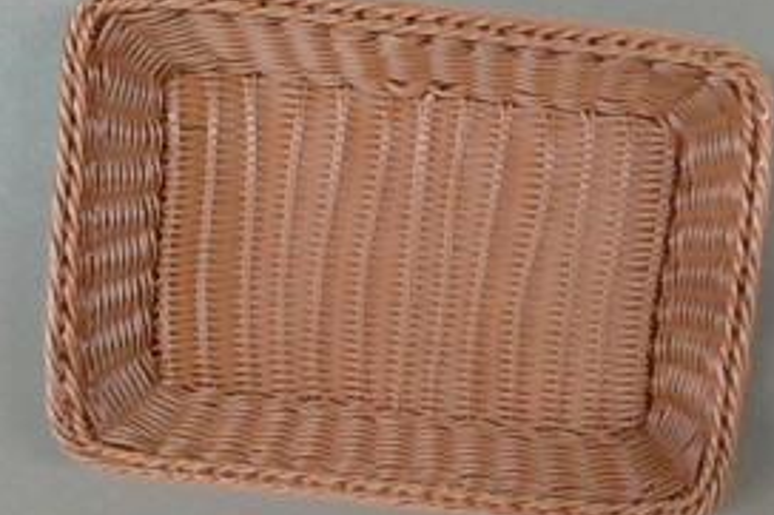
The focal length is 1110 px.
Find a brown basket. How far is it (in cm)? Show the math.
Position in the image: (391, 251)
Edges: (54, 212), (755, 295)
Span in the image = √((755 - 54)² + (295 - 212)²) = 706 px
Actual span ≈ 34.4 cm
Depth = focal length · actual span / span in the image = 1110 · 34.4 / 706 = 54.1 cm
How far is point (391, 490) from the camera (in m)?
0.554
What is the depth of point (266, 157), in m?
0.590
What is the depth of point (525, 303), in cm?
59.9
